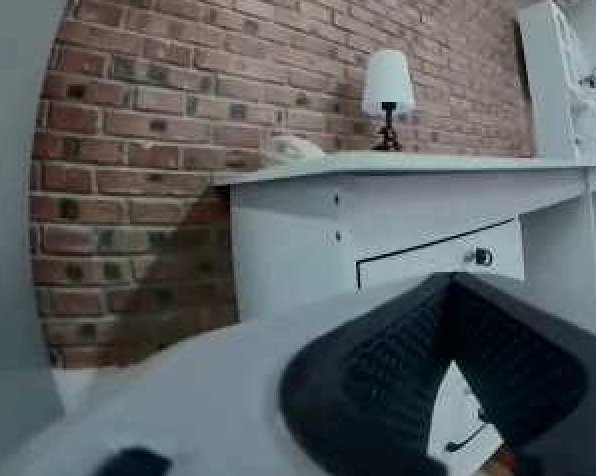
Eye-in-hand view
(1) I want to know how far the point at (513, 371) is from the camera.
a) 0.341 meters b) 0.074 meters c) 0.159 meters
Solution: b)
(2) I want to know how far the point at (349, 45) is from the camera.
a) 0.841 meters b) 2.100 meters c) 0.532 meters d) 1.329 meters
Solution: a)
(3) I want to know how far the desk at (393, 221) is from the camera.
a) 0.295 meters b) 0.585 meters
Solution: a)
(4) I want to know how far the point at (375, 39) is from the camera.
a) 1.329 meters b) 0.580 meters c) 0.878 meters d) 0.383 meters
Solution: c)
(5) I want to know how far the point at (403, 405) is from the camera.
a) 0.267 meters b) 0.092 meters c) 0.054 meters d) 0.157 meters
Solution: b)
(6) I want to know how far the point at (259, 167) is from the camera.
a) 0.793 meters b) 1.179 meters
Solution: a)
